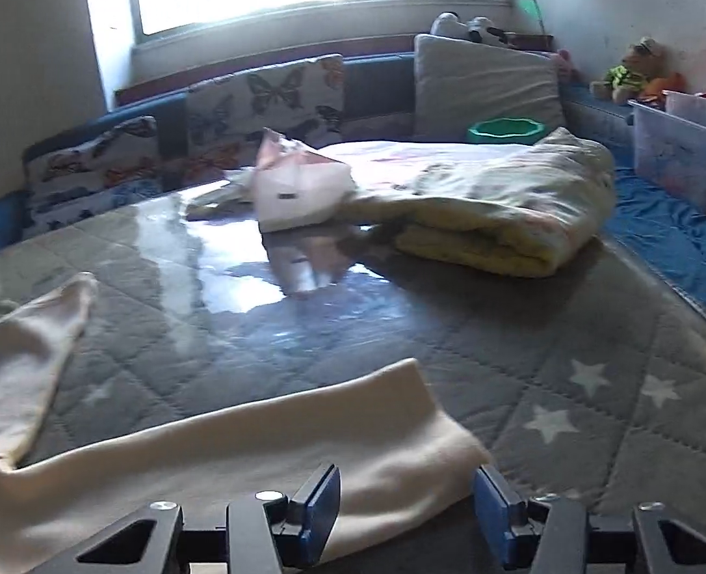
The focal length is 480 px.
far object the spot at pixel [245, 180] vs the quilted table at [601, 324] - The spot at pixel [245, 180]
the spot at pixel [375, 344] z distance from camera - 0.261m
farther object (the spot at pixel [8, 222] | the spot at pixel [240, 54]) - The spot at pixel [240, 54]
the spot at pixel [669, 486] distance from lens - 0.153m
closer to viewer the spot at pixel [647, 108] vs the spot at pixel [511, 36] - The spot at pixel [647, 108]
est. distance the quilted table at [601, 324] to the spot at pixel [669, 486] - 0.115m
